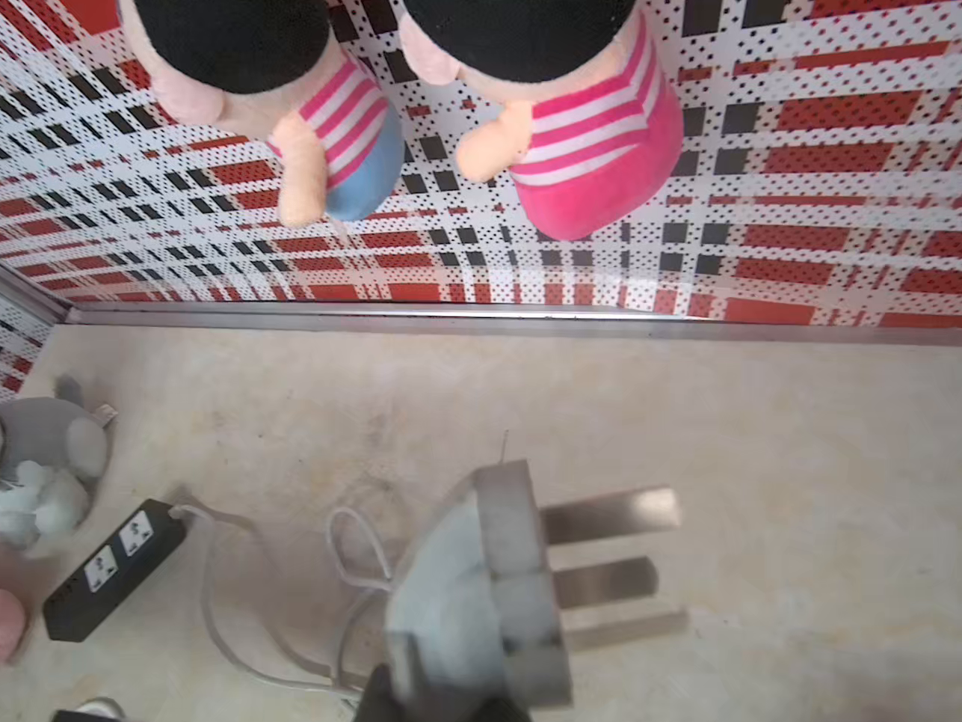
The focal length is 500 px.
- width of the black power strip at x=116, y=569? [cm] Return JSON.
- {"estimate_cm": 6.0}
